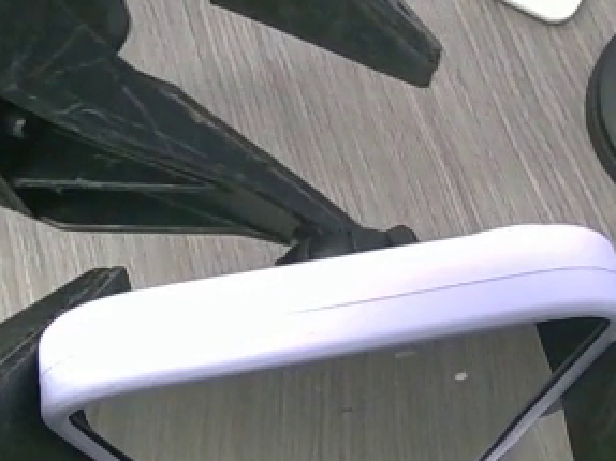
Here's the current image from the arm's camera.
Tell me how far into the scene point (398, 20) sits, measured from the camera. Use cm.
around 20.4 cm

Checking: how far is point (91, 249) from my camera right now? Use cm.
around 38.7 cm

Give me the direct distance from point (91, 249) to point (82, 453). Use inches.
around 10.8 in

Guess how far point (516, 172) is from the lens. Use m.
around 0.377 m

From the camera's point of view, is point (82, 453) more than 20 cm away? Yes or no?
no

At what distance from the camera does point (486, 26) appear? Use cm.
around 40.0 cm

